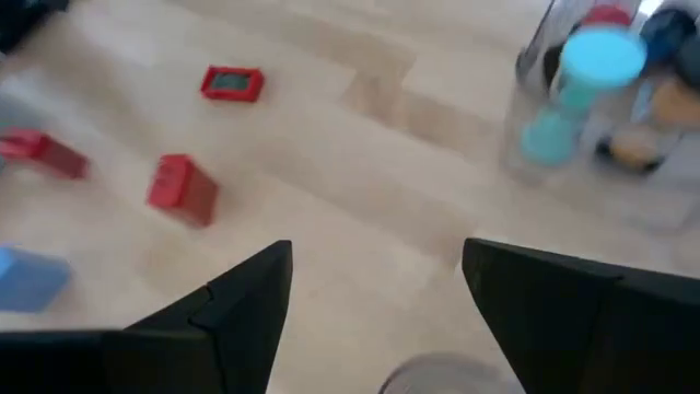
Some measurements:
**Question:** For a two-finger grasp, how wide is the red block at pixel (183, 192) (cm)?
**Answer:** 5.7

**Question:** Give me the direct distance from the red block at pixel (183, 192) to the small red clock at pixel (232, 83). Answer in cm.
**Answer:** 14.8

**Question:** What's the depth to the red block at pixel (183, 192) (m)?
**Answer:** 0.288

